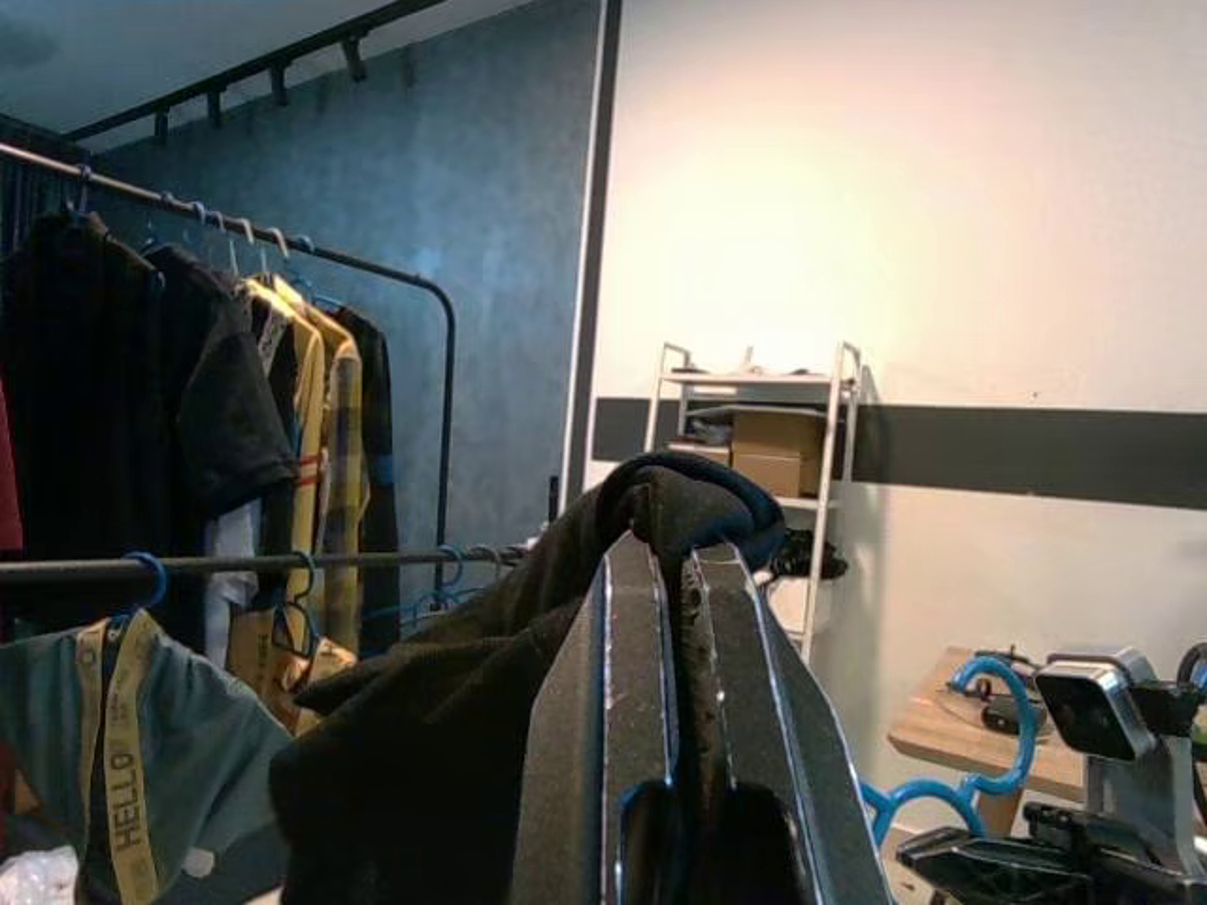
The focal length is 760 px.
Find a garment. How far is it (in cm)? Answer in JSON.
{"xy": [148, 753], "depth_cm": 72.1}
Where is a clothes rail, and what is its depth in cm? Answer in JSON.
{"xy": [366, 560], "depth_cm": 97.9}
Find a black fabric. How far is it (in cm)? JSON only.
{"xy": [396, 800], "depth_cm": 11.6}
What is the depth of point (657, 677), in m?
0.070
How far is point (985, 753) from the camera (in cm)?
91.8
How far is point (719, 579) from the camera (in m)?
0.085
